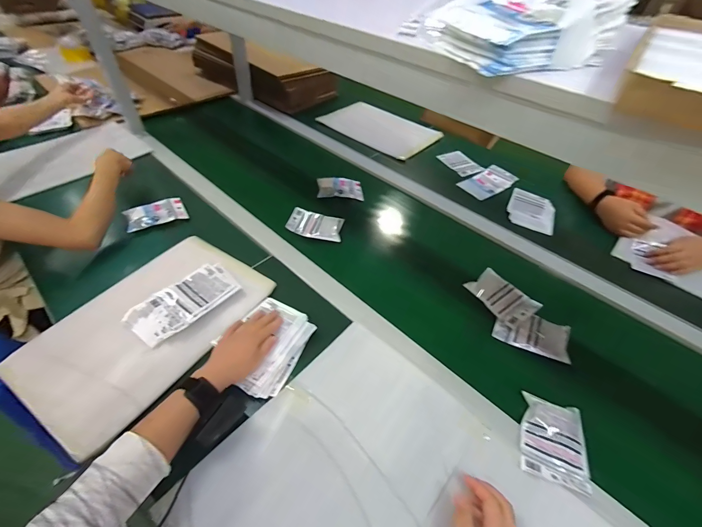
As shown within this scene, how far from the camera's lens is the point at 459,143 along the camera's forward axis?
1.209 meters

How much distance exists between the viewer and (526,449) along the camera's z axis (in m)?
0.500

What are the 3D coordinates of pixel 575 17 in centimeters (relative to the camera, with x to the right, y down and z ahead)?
(20.5, -22.5, 29.9)

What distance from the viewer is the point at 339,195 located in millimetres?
923

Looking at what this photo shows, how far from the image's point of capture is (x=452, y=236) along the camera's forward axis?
82.8 cm

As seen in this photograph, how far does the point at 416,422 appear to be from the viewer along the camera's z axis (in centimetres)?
53.3

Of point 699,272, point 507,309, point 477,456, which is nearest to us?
point 477,456

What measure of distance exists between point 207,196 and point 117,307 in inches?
22.53

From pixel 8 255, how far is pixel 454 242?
988mm

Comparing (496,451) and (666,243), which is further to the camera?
(666,243)

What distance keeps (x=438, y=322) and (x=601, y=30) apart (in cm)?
62.6

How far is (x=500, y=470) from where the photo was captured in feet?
1.557

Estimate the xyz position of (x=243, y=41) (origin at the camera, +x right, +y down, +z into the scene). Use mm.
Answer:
(-378, -777, 1149)

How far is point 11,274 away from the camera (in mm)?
716

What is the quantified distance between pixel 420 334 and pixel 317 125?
0.837m

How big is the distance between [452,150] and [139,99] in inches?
47.49

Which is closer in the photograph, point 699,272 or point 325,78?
point 699,272

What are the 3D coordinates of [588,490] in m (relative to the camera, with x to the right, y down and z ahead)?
(0.335, 0.320, 0.461)

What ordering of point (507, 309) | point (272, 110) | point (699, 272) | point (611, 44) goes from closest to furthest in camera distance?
point (611, 44) < point (507, 309) < point (699, 272) < point (272, 110)

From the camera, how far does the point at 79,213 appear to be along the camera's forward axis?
2.396 feet

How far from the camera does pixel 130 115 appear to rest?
3.440 ft

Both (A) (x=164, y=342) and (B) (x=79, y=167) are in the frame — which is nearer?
(A) (x=164, y=342)

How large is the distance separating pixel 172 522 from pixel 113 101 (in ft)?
4.010
